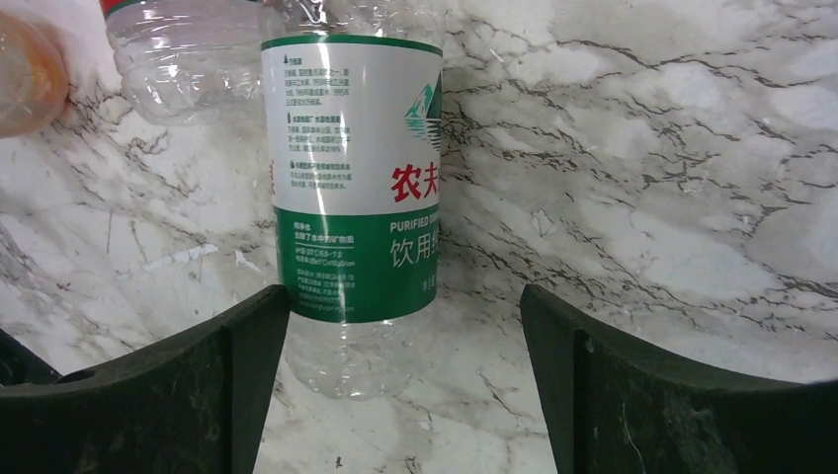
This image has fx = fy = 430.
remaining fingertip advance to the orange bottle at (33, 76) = 12.8 centimeters
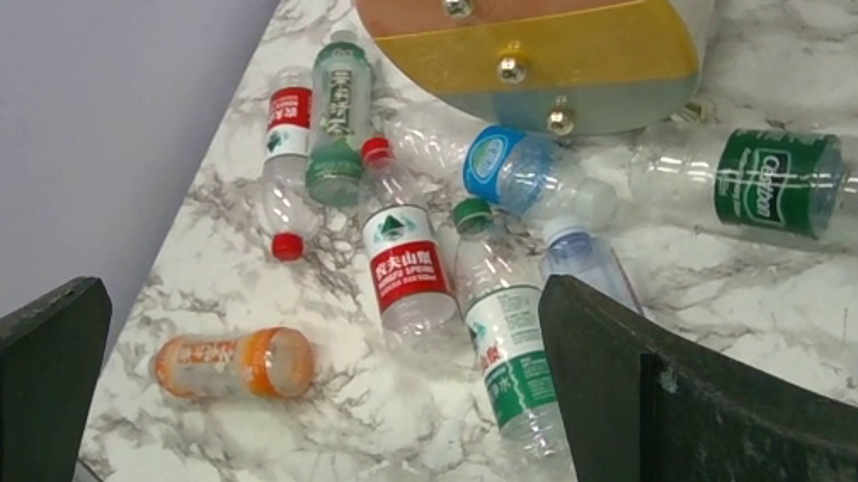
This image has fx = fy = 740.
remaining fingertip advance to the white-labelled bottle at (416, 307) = 22.4 centimeters
